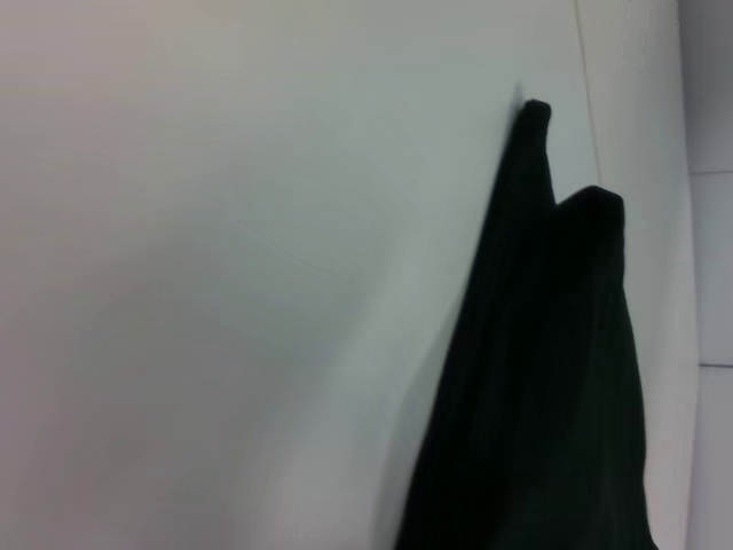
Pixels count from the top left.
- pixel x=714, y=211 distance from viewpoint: 1.056 meters
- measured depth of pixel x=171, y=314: 0.123 meters
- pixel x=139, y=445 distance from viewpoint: 0.117 meters
